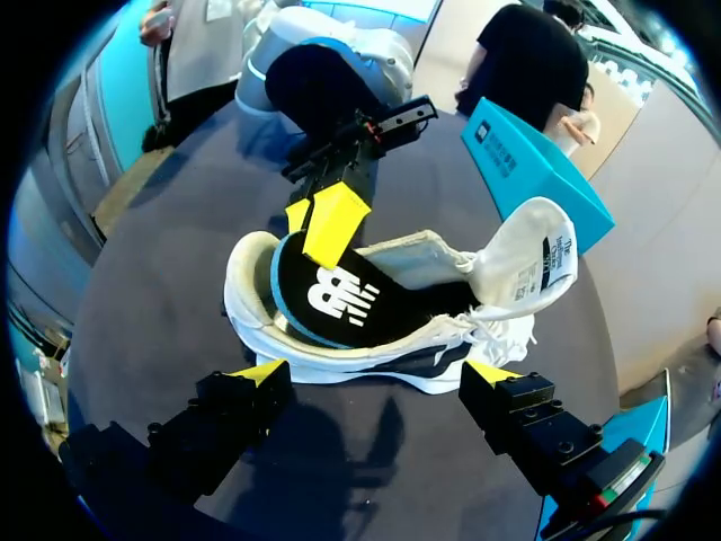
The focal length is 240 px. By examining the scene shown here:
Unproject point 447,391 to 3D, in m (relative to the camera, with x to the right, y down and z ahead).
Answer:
(0.068, 0.110, 0.202)

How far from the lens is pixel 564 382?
247 millimetres

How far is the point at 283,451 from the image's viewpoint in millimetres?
147

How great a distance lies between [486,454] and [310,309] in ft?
0.78

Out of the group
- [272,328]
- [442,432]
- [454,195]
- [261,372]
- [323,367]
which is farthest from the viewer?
[454,195]

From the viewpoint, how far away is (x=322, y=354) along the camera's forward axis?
0.12 m

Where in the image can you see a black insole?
(326, 299)

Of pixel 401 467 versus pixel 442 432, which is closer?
pixel 401 467

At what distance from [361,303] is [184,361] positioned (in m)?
0.18

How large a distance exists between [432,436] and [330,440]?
9.3cm

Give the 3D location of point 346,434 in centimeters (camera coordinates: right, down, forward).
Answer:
(-2.5, 13.3, 16.8)

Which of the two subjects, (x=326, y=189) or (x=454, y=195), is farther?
(x=454, y=195)

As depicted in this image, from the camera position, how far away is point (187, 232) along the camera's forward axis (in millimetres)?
215

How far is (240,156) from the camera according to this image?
30.1 cm

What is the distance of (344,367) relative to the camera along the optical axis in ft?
0.44

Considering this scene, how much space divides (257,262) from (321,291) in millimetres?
36

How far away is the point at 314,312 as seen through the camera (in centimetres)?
11.3

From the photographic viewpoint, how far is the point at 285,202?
10.79 inches
